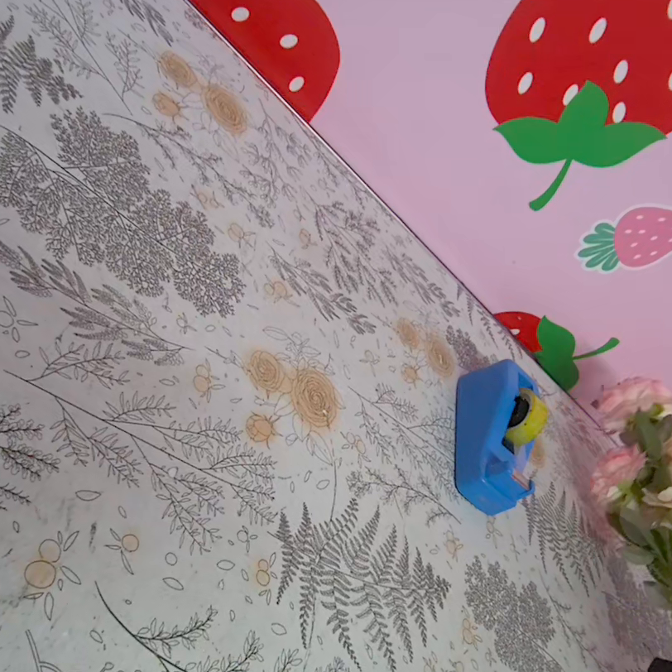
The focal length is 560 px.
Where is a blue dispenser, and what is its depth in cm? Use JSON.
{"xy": [496, 435], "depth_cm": 43.1}
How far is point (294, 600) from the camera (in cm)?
30.7
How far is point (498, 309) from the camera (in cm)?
60.4
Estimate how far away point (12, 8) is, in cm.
31.5
